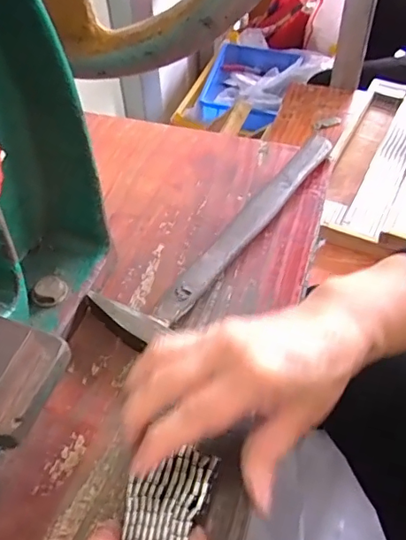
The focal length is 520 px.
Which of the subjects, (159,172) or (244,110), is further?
(244,110)

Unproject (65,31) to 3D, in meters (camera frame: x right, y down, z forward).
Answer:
(-0.094, -0.163, 0.354)

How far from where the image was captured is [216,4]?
302mm

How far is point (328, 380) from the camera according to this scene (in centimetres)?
26.9

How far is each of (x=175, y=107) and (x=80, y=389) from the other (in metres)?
1.093

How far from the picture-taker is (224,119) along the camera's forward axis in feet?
3.225

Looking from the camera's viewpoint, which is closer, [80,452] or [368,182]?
[80,452]

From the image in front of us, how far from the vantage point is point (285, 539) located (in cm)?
77.0

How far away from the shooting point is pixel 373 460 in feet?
1.897

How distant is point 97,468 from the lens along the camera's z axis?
309 mm

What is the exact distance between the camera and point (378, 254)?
2.276ft

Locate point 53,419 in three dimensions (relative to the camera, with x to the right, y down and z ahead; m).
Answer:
(-0.095, 0.095, 0.328)

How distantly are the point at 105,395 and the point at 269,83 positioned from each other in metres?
1.076

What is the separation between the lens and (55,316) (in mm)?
360

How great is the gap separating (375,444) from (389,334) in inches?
13.32

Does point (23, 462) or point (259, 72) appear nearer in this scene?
point (23, 462)

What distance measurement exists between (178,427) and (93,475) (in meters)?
0.085

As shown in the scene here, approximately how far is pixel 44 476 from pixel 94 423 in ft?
0.135

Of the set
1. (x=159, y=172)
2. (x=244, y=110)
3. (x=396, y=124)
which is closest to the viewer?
(x=159, y=172)

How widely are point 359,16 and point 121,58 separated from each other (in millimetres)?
770

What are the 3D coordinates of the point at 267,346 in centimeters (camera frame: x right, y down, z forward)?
(3.4, 4.0, 27.2)

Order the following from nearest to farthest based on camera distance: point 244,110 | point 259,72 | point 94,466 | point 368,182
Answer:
point 94,466
point 368,182
point 244,110
point 259,72

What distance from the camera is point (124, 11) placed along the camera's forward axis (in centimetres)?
105.9
